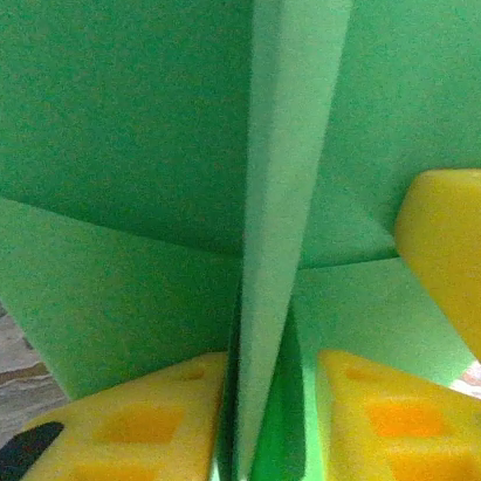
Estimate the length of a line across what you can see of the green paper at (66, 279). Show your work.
Actual size ≈ 2.5 cm
Edges: (45, 363), (82, 222)
Apparent size = √((82 − 45)² + (363 − 222)²) = 146 px
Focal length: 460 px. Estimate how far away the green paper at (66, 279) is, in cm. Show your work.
Depth = focal length × actual size / apparent size = 460 × 2.5 / 146 = 7.9 cm
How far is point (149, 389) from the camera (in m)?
0.071
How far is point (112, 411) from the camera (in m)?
0.065
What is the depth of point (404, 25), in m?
0.070
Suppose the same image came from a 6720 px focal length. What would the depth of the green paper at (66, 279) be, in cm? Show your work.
Depth = focal length × actual size / apparent size = 6720 × 2.5 / 146 = 115.1 cm
